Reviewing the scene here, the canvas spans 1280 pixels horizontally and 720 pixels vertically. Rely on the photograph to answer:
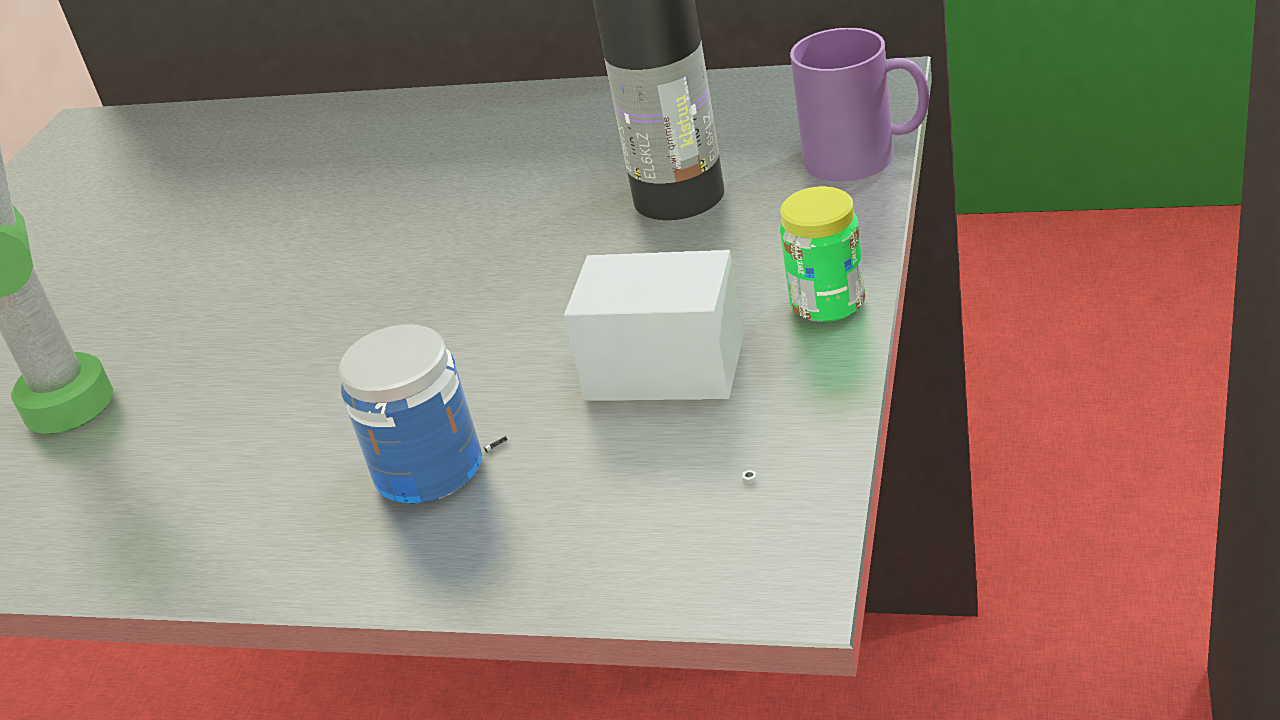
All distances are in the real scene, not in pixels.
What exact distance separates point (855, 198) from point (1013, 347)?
4.560ft

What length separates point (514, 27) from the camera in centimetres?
177.9

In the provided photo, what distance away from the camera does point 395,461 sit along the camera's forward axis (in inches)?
44.13

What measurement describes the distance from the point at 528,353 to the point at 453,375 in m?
0.174

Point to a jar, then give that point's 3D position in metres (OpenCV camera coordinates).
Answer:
(409, 413), at (-0.166, 0.038, 1.096)

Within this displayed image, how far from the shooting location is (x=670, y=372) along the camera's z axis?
1.184m

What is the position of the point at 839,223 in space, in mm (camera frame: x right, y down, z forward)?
(156, -107, 1194)

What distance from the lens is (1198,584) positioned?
2190 mm

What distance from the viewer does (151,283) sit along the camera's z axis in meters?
1.490

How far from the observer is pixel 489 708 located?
2.230 m

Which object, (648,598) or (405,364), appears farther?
(405,364)

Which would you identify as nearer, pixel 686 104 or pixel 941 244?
pixel 686 104

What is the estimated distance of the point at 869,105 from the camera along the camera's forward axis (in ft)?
4.533

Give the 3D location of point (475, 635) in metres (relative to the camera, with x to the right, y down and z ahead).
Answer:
(-0.112, 0.187, 1.036)

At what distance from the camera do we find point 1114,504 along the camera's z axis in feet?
7.700

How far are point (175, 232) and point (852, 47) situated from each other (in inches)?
27.93

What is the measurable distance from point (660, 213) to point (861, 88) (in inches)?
8.48

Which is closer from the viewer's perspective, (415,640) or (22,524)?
(415,640)
